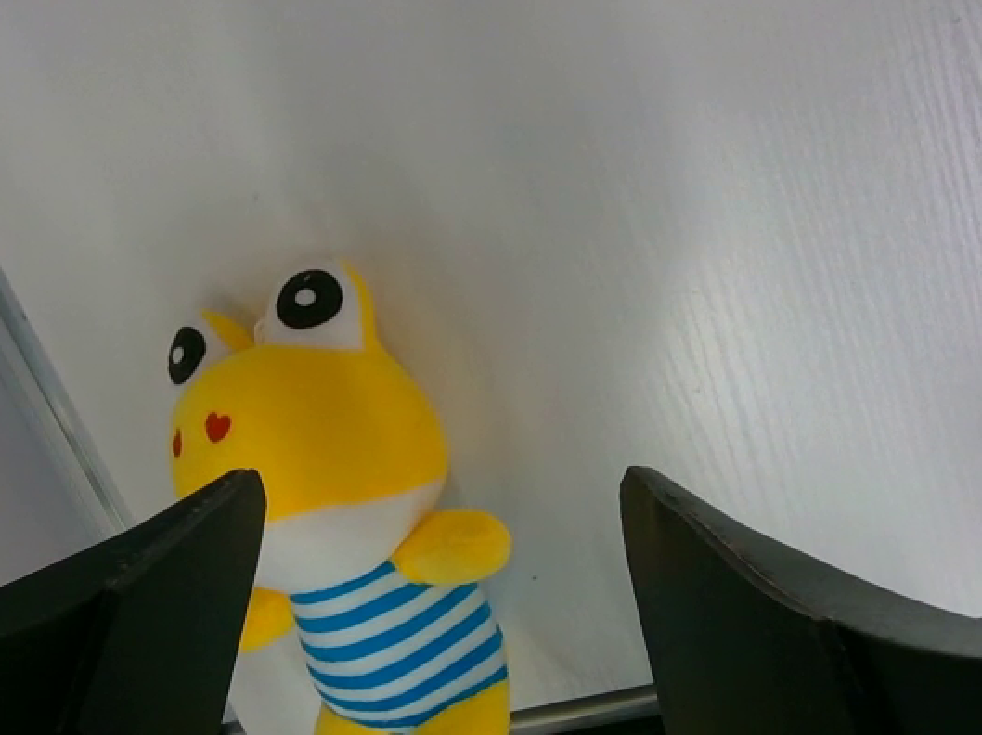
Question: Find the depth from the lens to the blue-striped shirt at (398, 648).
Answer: 26.0 centimetres

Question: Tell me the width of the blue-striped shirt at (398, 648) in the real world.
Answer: 7.3 centimetres

